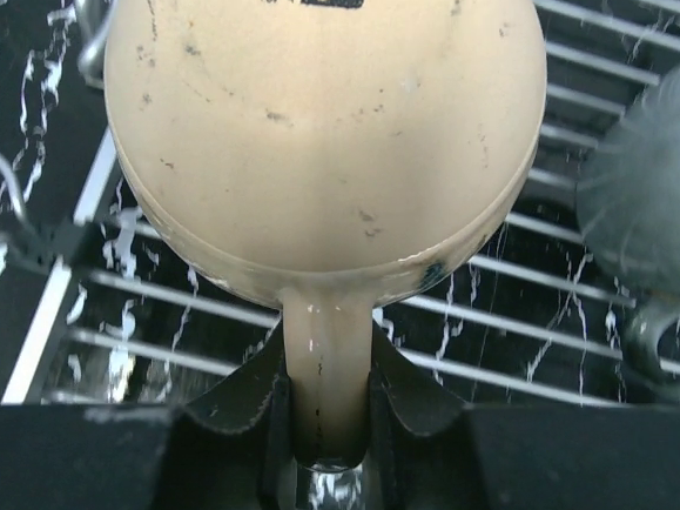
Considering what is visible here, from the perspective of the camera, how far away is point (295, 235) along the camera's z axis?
8.8 centimetres

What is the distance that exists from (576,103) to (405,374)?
0.25 metres

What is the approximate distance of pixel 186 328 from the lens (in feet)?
0.73

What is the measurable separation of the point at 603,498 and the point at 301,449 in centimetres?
8.1

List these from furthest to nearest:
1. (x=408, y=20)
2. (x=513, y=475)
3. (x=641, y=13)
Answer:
(x=641, y=13)
(x=408, y=20)
(x=513, y=475)

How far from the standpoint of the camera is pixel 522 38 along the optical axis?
0.09 metres

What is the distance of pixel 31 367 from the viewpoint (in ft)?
0.48

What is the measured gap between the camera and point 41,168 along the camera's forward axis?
229 mm

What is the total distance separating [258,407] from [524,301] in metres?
0.20

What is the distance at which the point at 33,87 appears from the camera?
23.7cm

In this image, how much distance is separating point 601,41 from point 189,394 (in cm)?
31.6

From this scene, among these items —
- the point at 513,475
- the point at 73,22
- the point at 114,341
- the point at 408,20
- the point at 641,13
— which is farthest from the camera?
the point at 641,13

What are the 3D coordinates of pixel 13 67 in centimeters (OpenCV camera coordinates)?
(-17.0, -9.8, 23.8)

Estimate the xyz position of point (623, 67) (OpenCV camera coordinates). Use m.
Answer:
(0.175, -0.116, 0.286)

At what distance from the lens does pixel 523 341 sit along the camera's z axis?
242mm

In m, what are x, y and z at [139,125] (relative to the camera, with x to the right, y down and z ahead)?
(-0.040, -0.026, 0.092)

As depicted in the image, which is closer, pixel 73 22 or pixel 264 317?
pixel 264 317

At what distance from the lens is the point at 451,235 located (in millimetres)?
92

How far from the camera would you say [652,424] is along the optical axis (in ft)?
0.11

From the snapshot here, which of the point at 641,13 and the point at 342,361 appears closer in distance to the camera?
the point at 342,361

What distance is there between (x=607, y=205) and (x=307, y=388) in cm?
15.2

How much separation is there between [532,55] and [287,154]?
0.06 m
